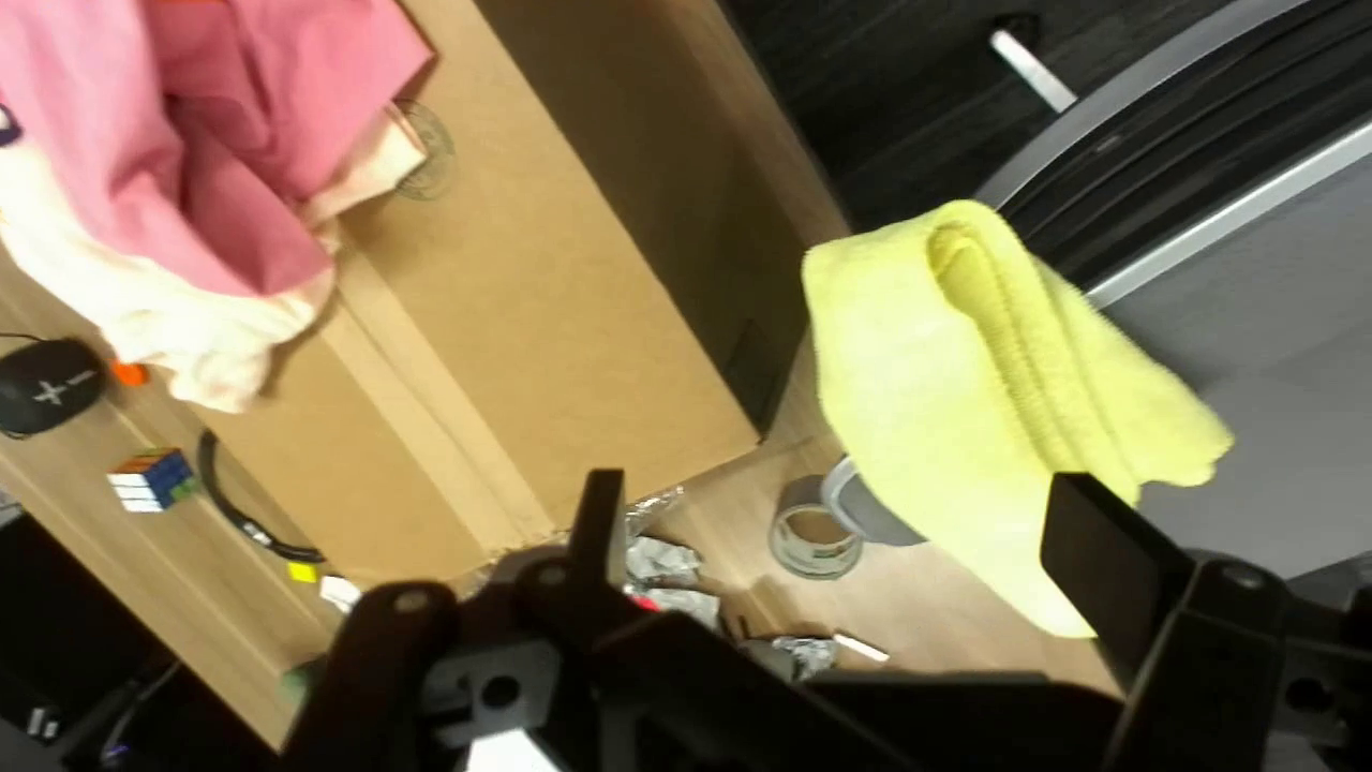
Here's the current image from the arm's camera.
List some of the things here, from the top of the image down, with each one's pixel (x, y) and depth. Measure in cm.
- white stick: [1040, 78], 108.9 cm
- pink and cream cloth: [178, 174], 35.7 cm
- cardboard box: [587, 265], 40.9 cm
- yellow cloth: [958, 371], 27.3 cm
- black computer mouse: [44, 384], 88.8 cm
- black cable: [207, 446], 97.2 cm
- rubik's cube: [154, 479], 96.6 cm
- crumpled plastic wrapper: [639, 515], 79.2 cm
- gray chair: [1210, 516], 33.8 cm
- tape roll: [805, 537], 77.3 cm
- crumpled plastic wrapper: [649, 560], 83.9 cm
- crumpled plastic wrapper: [813, 656], 85.6 cm

